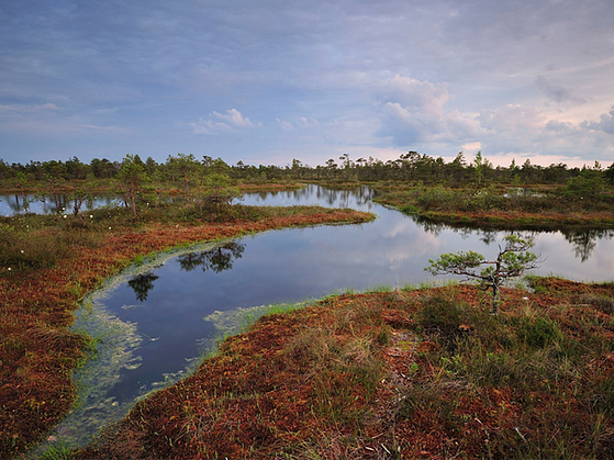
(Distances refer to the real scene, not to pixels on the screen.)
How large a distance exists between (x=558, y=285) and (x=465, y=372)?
8.60 metres

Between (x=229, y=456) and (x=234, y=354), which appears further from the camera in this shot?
(x=234, y=354)

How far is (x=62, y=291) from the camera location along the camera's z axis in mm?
8667

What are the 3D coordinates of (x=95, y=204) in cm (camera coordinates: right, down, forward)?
(-2250, -269, 3162)

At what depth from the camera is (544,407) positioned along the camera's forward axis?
11.6ft

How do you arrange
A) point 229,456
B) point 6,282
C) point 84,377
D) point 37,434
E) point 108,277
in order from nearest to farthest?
point 229,456, point 37,434, point 84,377, point 6,282, point 108,277

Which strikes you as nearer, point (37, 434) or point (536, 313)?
point (37, 434)

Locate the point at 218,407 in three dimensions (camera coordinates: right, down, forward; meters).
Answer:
(-1.27, 2.59, 4.18)

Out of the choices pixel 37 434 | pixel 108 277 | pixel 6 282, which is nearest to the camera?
pixel 37 434

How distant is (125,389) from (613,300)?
11737 mm

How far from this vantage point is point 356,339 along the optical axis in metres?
5.30

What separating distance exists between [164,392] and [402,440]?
390cm

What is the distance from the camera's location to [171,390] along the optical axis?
497 centimetres

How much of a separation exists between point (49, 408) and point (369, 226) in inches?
778

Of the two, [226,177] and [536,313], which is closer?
[536,313]

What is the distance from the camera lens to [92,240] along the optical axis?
44.0 feet

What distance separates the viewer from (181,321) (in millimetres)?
7995

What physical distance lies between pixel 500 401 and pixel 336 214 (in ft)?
72.4

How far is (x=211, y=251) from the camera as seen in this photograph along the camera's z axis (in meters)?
14.9

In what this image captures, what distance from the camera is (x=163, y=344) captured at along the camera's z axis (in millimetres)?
6905

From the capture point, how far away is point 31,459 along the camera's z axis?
3.76 m

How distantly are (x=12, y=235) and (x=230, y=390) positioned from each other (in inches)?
435

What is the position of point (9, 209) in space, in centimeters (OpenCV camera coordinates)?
(-2738, -192, 2783)
